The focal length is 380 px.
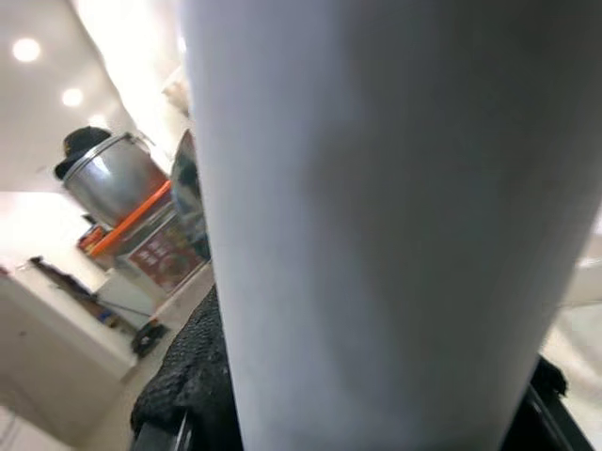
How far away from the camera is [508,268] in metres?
0.051

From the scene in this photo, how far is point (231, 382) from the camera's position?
0.211 feet

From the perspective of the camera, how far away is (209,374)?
2.49 inches

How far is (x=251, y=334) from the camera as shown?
0.203 ft

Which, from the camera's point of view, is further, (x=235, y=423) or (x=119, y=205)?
(x=119, y=205)

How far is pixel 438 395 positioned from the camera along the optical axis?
0.059 m

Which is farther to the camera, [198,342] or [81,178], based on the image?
[81,178]

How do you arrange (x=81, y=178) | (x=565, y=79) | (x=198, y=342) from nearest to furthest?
(x=565, y=79) < (x=198, y=342) < (x=81, y=178)

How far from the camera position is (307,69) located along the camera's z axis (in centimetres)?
4.5

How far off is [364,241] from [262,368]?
0.029 m

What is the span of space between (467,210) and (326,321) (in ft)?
0.079

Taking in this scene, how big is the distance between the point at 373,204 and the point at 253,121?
0.061ft

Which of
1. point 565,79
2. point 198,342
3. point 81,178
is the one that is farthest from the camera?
point 81,178

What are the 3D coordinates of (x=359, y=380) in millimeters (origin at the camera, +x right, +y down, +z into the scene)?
(8, 24, 58)

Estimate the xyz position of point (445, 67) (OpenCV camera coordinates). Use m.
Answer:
(0.016, -0.018, 0.043)

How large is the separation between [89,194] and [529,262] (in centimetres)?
137.9

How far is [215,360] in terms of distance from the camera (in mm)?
64

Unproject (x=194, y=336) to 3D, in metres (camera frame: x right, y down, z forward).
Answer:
(-0.019, 0.019, 0.066)

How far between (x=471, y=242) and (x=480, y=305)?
1.0 cm

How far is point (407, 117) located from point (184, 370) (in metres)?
0.052

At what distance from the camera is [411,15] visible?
0.042 metres

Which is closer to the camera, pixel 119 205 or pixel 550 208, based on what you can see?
pixel 550 208

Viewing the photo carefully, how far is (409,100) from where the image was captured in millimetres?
44
